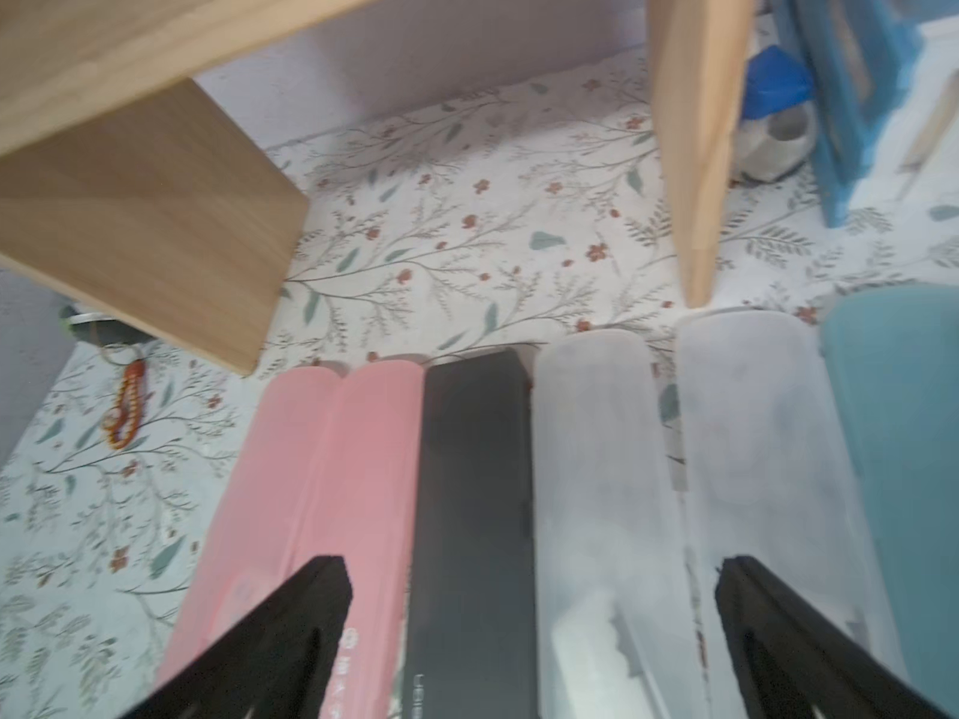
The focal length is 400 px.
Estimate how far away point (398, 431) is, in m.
0.280
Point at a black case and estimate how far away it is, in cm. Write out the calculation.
Pixel: (476, 499)
Opposite edges: (414, 534), (533, 532)
Size in the image = sqrt((533 - 414)**2 + (534 - 532)**2) = 119 px
True size ~ 7.2 cm
Depth = focal length * true size / size in the image = 400 * 7.2 / 119 = 24.2 cm
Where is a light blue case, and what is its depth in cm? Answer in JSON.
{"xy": [934, 449], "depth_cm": 19.7}
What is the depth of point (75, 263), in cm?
25.6
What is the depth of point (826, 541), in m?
0.195
